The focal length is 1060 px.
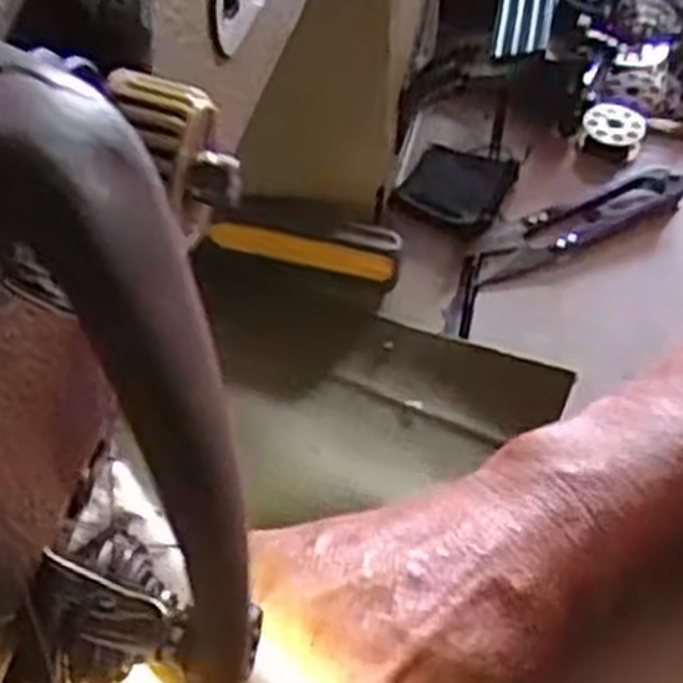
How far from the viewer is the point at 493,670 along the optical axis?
232 millimetres

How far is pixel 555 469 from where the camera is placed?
0.271 meters

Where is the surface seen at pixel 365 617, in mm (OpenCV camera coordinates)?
(5, 61, 229)

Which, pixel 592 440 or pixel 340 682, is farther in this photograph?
pixel 592 440

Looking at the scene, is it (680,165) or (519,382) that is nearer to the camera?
(519,382)

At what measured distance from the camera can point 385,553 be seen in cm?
24.7

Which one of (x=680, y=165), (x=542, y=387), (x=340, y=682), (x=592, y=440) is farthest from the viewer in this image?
(x=680, y=165)

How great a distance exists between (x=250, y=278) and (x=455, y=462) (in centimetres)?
10.5

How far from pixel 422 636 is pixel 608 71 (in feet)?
1.045

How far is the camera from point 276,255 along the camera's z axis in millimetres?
373

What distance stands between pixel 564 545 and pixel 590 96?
0.819 feet

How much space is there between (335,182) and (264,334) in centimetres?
6.7

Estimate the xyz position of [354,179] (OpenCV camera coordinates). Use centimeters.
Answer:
(0.5, -5.9, 39.7)

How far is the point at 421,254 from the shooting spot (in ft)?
1.300

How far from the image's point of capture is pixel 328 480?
0.313 meters

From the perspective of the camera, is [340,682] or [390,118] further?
[390,118]

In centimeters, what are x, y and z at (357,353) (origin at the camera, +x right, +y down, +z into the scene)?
(0.6, 0.4, 36.0)

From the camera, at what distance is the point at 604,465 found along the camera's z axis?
27.3 centimetres

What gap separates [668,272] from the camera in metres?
0.399

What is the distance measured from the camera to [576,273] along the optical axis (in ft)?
1.286

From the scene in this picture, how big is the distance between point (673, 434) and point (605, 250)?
0.439ft

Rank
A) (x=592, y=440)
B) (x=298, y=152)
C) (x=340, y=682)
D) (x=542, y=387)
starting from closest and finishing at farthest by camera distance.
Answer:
(x=340, y=682) < (x=592, y=440) < (x=542, y=387) < (x=298, y=152)

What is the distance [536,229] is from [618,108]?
0.250 feet
